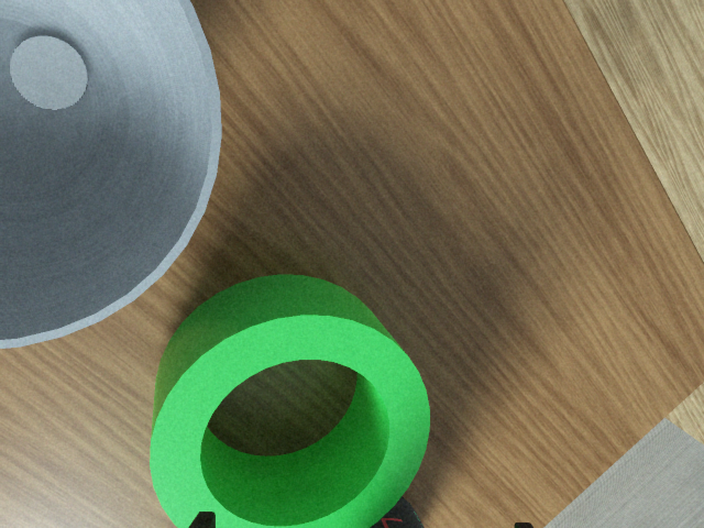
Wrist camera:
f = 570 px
> Does the coin seen at x=48, y=73 appear deeper in the image than the surface at x=517, y=474?
no
> Which is nearer in depth, the surface at x=675, y=449 or the surface at x=361, y=129? Answer in a sentence.
The surface at x=361, y=129 is nearer.
> what's the real distance the surface at x=361, y=129 to the coin seen at x=48, y=73
Use inches. Tell me briefly.
Looks like 4.7 in.
> Give the depth of the surface at x=202, y=505 relative to the camera. Use inches. Tell me briefly.
Depth: 8.8 in.
> How far away from the viewer does the surface at x=160, y=74 sit (inches)? Tell me briefly.
Approximately 7.8 in.
> what depth is the surface at x=15, y=204 at
Use inches. Tell me briefly.
Roughly 8.4 in from the viewpoint.
> Depth reading at the surface at x=100, y=41 (inches)? Tell me briefly.
8.0 in.
